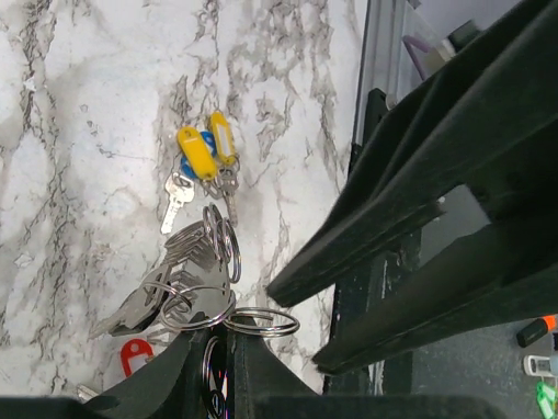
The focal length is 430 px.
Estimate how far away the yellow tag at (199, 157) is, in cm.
36.4
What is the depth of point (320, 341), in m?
0.410
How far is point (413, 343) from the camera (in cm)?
10.8
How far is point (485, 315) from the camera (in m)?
0.098
